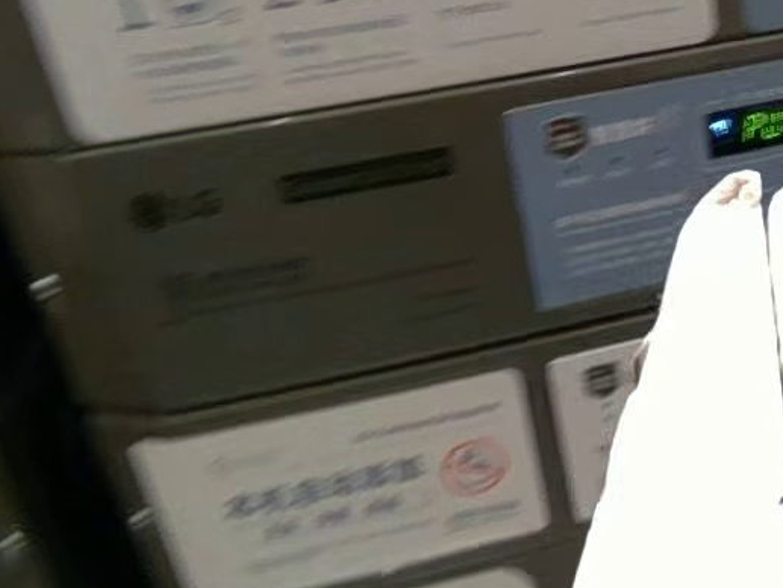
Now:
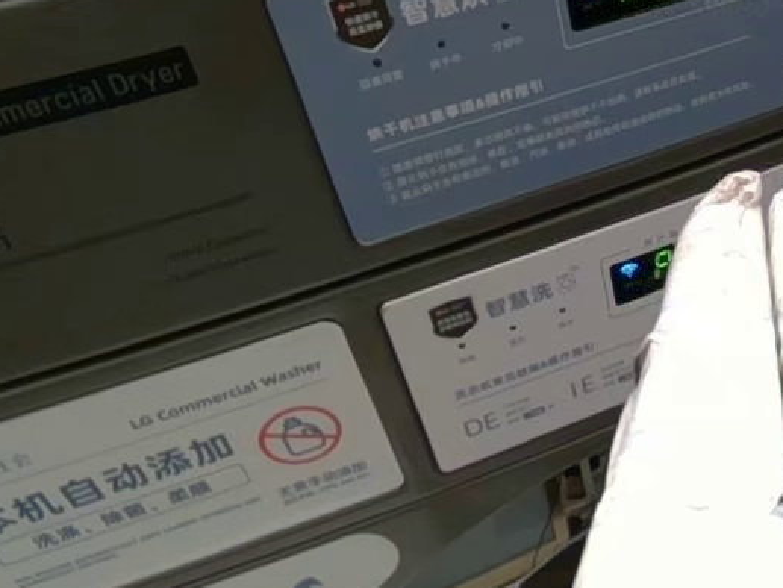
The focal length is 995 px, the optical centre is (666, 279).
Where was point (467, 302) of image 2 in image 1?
[612, 367]
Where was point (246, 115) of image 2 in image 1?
[479, 199]
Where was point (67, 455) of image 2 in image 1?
[307, 457]
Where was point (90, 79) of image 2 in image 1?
[386, 164]
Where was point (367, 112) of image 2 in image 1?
[559, 205]
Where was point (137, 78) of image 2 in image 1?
[415, 166]
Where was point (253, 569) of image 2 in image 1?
out of view
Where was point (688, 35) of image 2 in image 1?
out of view
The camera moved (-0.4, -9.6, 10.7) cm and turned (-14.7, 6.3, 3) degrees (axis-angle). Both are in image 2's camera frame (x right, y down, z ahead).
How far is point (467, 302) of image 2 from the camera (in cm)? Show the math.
Same point in image 1: (612, 367)
Lens distortion: small
Corrected for the turn = (612, 367) rotated by (14.7, -6.3, -3) degrees = (497, 115)
Parallax in y = 115 - 302 = -187 px
Pixels from centre = 115 - 279 = -164 px
Depth = (focal length * move down - pixels from centre * move ahead) / parallax = (995 * (-9.6) - (-164) * 10.7) / (-187) = (-9552 - (-1754.8)) / (-187) = -7797.2 / (-187) = 41.7 cm
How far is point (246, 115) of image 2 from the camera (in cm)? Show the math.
Same point in image 1: (479, 199)
Lens distortion: small
Corrected for the turn = (479, 199) rotated by (14.7, -6.3, -3) degrees = (337, -62)
Parallax in y = -62 - 115 = -177 px
Pixels from centre = -62 - 279 = -341 px
Depth = (focal length * move down - pixels from centre * move ahead) / parallax = (995 * (-9.6) - (-341) * 10.7) / (-177) = (-9552 - (-3648.7)) / (-177) = -5903.3 / (-177) = 33.4 cm
